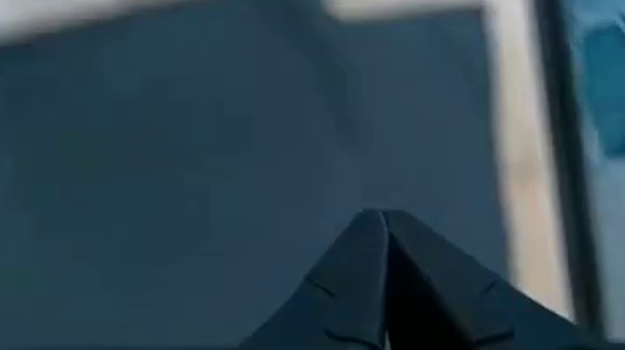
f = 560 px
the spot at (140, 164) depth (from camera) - 6 in
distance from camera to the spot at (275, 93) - 6 in
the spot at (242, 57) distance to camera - 6 in
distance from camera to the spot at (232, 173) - 6 in
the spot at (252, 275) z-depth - 6 in
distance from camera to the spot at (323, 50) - 6 in
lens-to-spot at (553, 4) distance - 8 in
